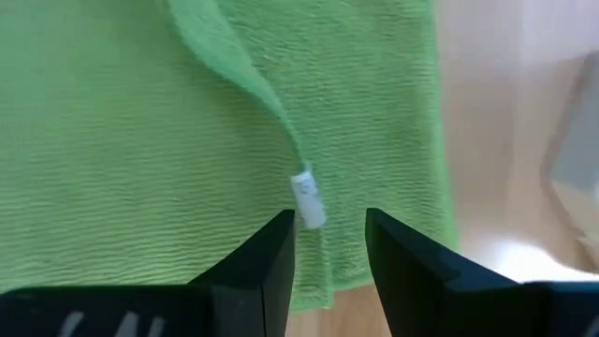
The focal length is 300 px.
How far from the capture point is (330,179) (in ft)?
0.385

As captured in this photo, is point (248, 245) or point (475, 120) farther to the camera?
point (475, 120)

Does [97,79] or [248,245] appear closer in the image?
[248,245]

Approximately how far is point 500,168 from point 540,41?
56mm

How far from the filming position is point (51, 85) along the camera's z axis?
9.7 cm

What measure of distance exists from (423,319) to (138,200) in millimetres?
96

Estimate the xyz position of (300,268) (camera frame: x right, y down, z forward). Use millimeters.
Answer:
(0, 38, 116)

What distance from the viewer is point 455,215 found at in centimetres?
12.8

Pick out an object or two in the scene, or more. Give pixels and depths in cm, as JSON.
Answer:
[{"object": "small white tag", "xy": [307, 198], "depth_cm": 11.3}]

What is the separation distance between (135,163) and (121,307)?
0.082 metres

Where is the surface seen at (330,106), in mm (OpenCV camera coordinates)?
(11, -24, 115)

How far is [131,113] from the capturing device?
104 mm

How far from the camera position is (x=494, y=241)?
133 millimetres

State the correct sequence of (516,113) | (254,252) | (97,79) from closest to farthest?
(254,252) < (97,79) < (516,113)

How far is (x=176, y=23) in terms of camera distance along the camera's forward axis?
0.339ft

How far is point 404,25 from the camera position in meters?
0.118

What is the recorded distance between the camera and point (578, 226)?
5.49 inches

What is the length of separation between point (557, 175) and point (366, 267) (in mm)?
97
